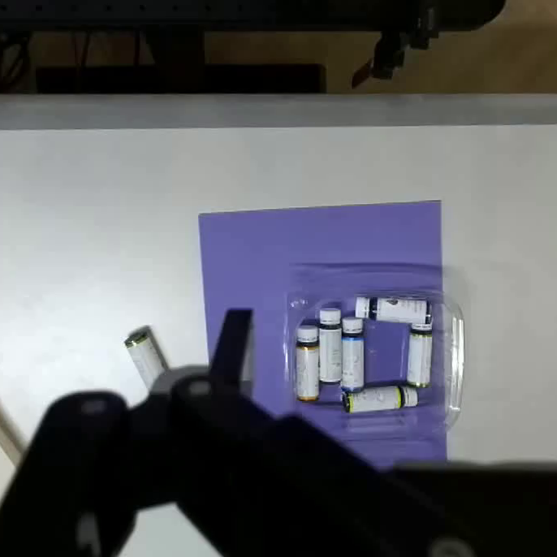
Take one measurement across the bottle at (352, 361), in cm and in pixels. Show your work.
True size ≈ 7.8 cm
Edges: (352, 317), (352, 391)
Size in pixels = 391 − 317 = 74 px
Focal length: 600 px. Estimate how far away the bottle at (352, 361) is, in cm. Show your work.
Depth = focal length × true size / size in pixels = 600 × 7.8 / 74 = 63.2 cm
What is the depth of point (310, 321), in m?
0.635
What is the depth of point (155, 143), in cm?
59.4
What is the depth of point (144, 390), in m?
0.622
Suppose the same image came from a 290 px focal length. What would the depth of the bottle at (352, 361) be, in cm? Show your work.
Depth = focal length × true size / size in pixels = 290 × 7.8 / 74 = 30.6 cm
